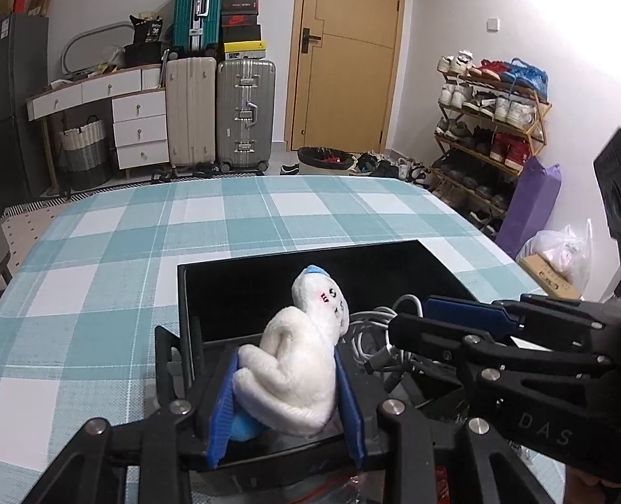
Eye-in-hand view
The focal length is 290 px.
depth diff the table seen at column 108, row 254 - the white plush doll seen at column 293, row 364 (m):
0.182
depth diff the point at column 255, row 166 - the point at column 468, row 426 (m):
1.740
depth diff the point at column 350, row 122 - the open black box seen at column 243, row 289 (m):
2.142
depth diff the point at column 101, row 179 - the point at column 131, row 381 (m):
1.363
depth diff the point at column 473, row 135 - the point at column 375, row 301 (m):
1.157
d(the open black box seen at column 243, row 289, the white plush doll seen at column 293, row 364) (m):
0.098
